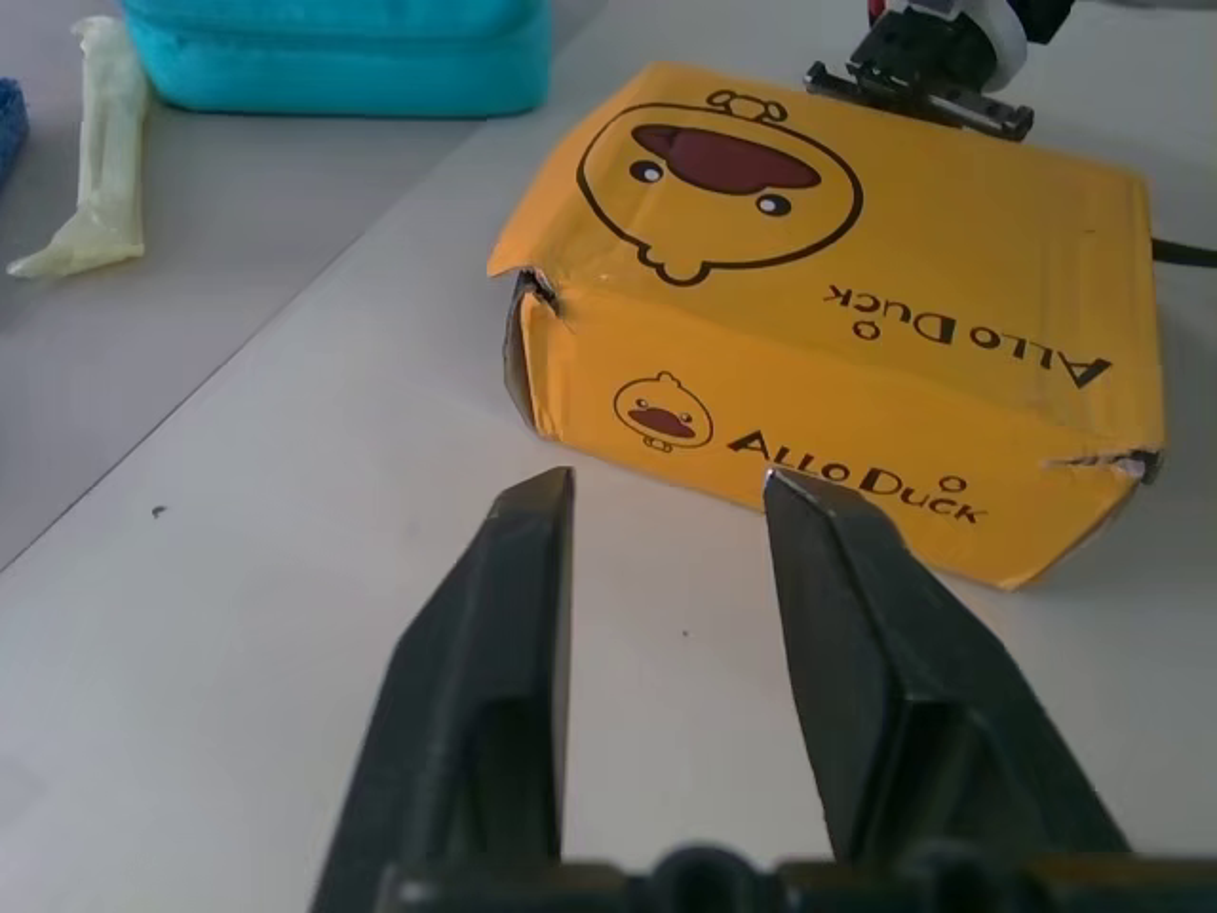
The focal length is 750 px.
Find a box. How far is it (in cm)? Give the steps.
Position in the image: (898, 309)
Opposite edges: (504, 231), (1160, 404)
Span in pixels = √((1160 - 504)² + (404 - 231)²) = 678 px
Real span ≈ 18.7 cm
Depth = focal length × real span / span in pixels = 750 × 18.7 / 678 = 20.7 cm
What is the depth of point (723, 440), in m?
0.227
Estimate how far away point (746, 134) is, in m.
0.254
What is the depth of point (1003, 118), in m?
0.305
